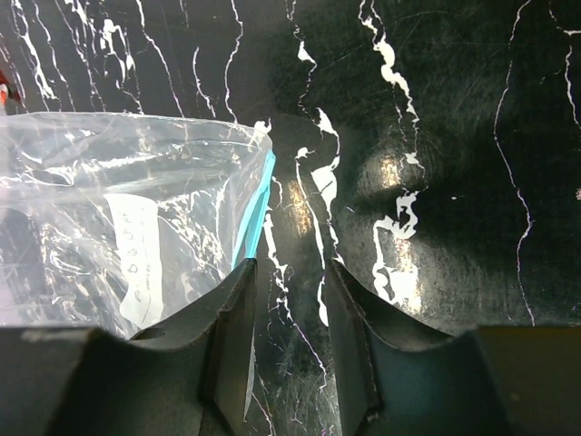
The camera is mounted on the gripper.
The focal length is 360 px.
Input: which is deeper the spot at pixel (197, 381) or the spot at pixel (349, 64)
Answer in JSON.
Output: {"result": "spot at pixel (349, 64)"}
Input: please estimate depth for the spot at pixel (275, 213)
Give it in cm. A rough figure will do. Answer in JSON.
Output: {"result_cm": 21}
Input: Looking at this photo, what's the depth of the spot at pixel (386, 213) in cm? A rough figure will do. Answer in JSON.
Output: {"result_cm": 17}
